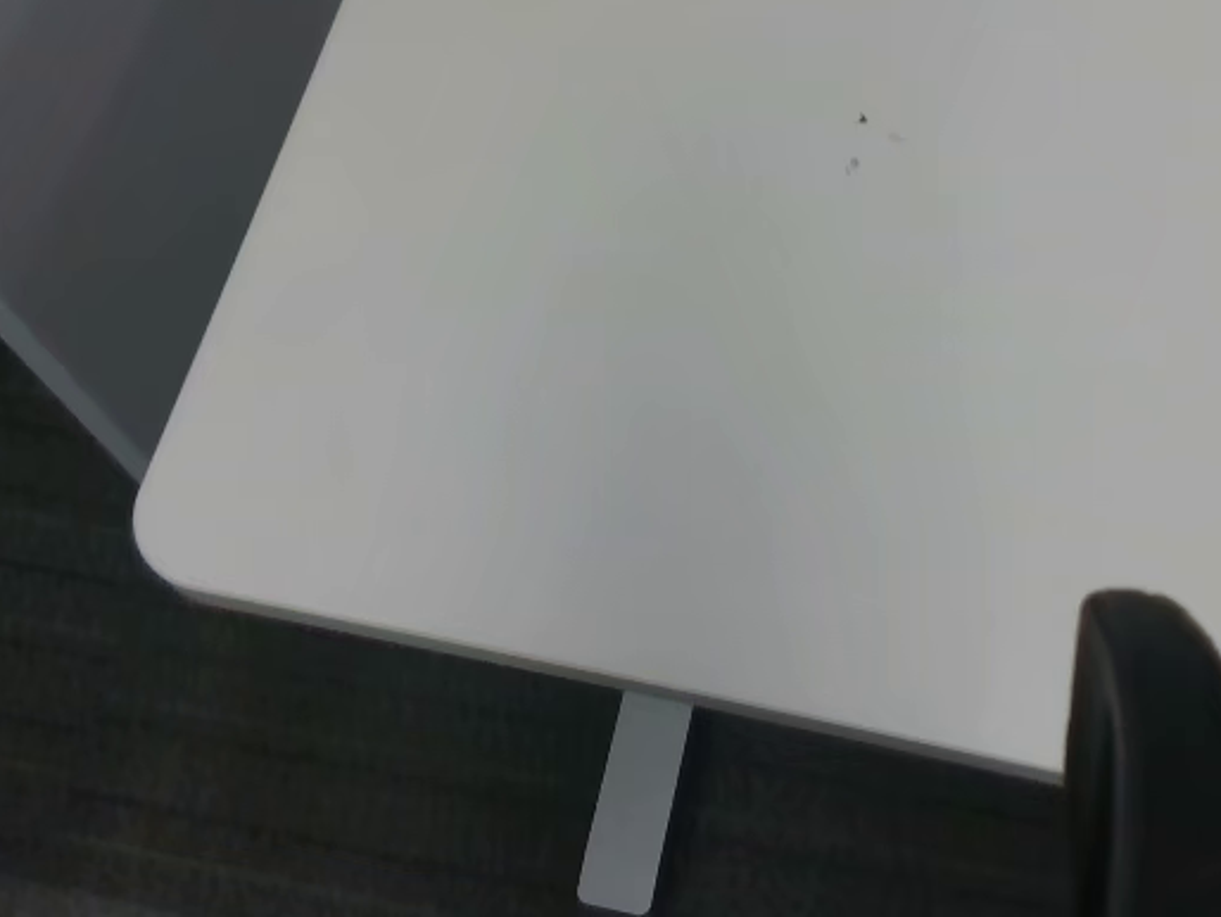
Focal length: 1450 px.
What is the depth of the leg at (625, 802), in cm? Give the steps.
True size ≈ 6.9 cm
Opposite edges: (599, 797), (671, 812)
Size in pixels = √((671 − 599)² + (812 − 797)²) = 74 px
Distance from the camera = focal length × true size ÷ size in pixels = 1450 × 6.9 ÷ 74 = 135.2 cm
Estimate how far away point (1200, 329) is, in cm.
52.9
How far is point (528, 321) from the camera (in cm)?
53.7
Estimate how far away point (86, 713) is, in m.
1.44
